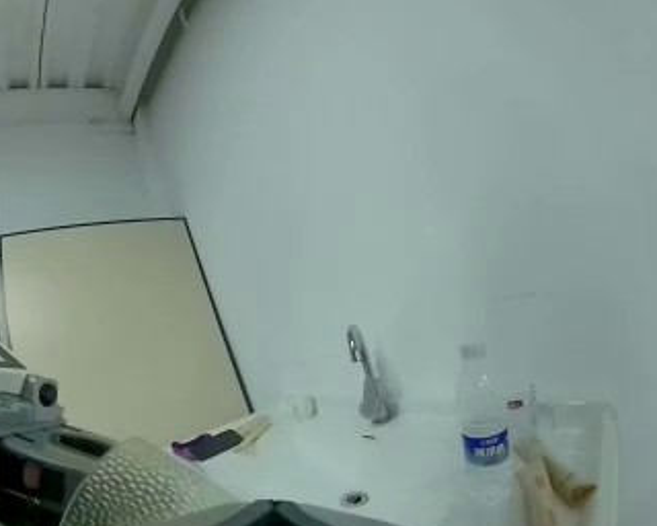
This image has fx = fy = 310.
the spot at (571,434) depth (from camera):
44 cm.
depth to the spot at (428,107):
71 cm.
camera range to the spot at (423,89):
71 cm.
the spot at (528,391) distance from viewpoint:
49 cm.
